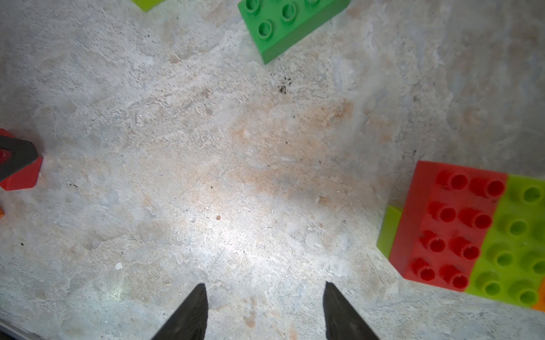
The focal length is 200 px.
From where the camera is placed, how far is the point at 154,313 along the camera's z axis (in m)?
0.184

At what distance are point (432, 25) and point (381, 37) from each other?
0.031 metres

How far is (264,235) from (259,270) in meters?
0.030

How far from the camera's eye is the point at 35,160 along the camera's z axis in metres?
0.176

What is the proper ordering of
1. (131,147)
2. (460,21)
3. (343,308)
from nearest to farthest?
(343,308) → (460,21) → (131,147)

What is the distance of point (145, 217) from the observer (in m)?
0.176

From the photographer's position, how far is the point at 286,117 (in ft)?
0.504

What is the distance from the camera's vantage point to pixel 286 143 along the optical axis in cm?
15.5

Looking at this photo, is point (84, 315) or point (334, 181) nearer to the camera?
point (334, 181)

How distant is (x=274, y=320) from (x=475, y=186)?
16.8 cm

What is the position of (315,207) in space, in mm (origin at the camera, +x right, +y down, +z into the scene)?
(34, 28, 156)

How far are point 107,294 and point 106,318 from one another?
0.088 feet

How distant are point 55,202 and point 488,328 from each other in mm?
393

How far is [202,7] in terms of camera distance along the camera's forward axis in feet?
0.504

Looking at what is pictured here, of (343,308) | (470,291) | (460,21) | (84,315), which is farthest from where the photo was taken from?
(84,315)

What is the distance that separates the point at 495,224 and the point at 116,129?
0.272 metres

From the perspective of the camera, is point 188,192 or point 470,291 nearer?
point 470,291

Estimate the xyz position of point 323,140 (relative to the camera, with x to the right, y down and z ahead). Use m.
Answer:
(0.038, -0.020, 0.152)

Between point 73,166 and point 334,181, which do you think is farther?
point 73,166

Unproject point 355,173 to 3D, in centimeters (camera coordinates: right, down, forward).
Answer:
(6.2, 0.3, 15.0)

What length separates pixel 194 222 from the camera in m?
0.170

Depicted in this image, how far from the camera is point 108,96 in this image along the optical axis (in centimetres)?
17.0

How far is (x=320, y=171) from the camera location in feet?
0.504
